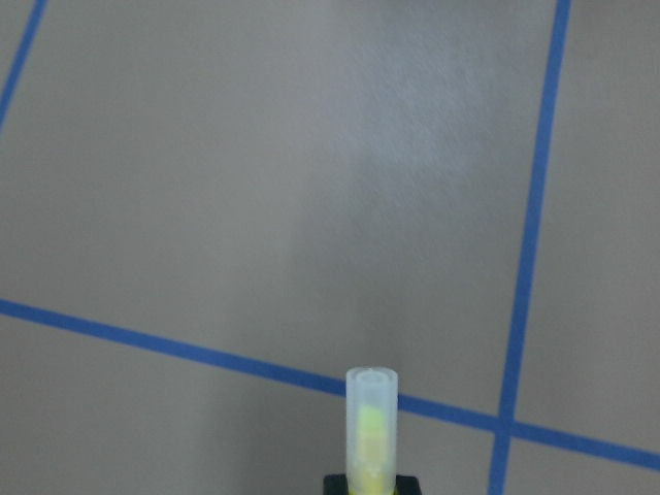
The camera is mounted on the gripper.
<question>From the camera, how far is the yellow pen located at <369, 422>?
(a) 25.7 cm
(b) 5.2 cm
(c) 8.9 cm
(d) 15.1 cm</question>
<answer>d</answer>
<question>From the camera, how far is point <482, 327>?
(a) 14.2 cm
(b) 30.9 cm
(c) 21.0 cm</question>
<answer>b</answer>
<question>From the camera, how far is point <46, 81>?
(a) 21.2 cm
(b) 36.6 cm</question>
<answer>b</answer>
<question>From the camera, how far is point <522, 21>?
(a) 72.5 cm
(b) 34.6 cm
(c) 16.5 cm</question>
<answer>b</answer>
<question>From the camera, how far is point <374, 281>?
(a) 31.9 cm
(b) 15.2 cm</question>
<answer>a</answer>
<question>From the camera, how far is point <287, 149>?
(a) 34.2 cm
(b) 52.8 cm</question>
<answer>a</answer>
